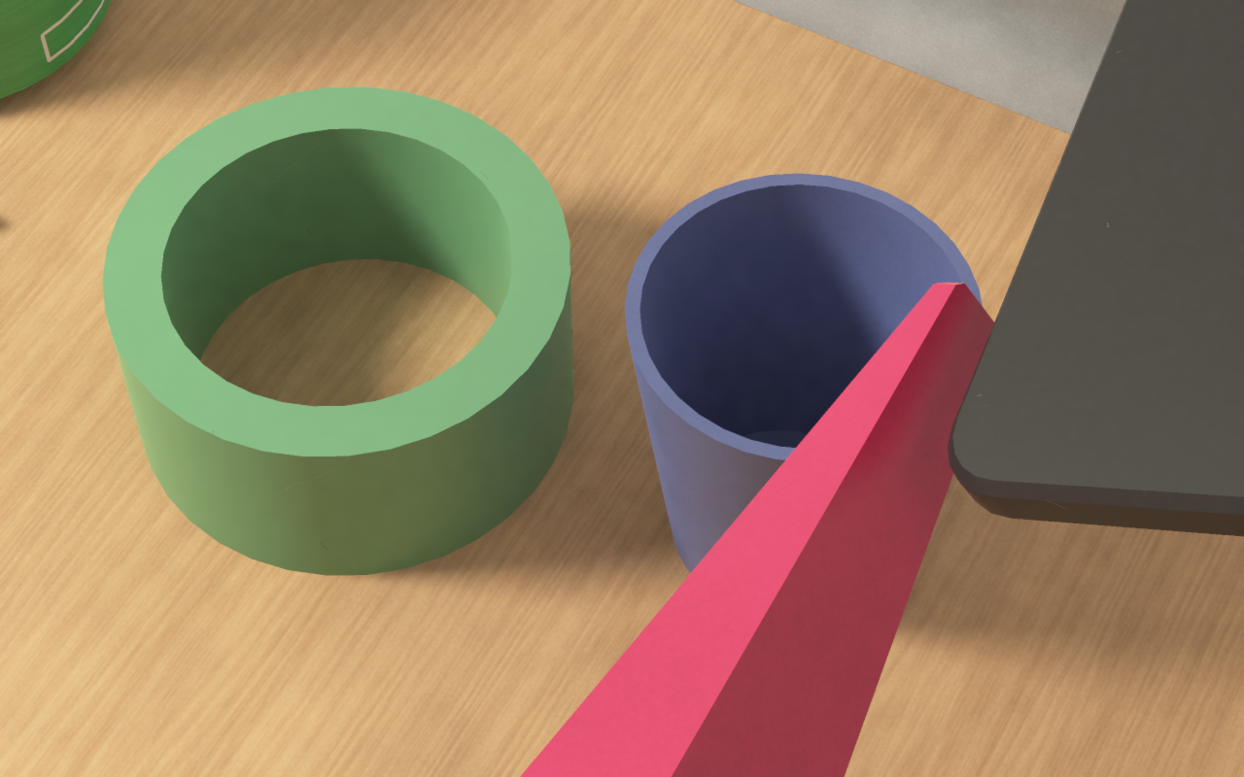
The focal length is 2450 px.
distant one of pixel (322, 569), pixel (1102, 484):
Pixel (322, 569).
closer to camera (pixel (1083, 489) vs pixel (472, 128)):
Pixel (1083, 489).
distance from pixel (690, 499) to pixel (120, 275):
13cm.
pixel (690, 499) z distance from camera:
50cm.
